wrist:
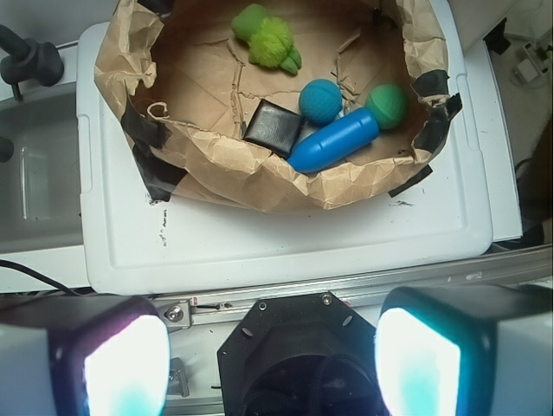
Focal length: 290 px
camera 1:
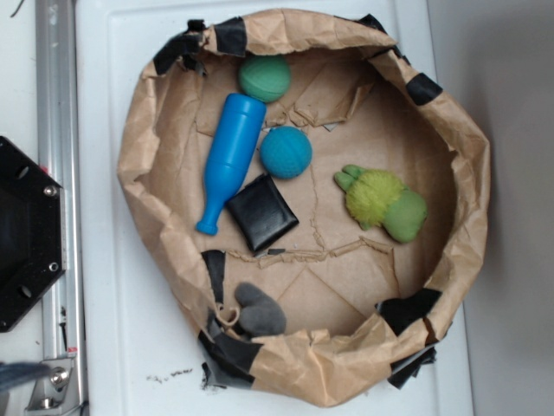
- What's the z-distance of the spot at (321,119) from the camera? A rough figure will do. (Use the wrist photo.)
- 280 mm, roughly.
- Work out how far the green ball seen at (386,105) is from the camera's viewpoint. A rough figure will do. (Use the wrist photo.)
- Estimated at 273 mm.
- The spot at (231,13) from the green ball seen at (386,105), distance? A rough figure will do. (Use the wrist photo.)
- Best guess: 189 mm.
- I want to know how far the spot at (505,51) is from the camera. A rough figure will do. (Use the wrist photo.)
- The spot at (505,51) sits about 312 mm away.
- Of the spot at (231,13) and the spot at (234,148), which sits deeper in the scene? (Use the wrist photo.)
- The spot at (231,13) lies farther out.
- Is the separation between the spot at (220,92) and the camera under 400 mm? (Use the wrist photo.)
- Yes
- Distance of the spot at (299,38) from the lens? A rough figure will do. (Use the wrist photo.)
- Close to 300 mm.
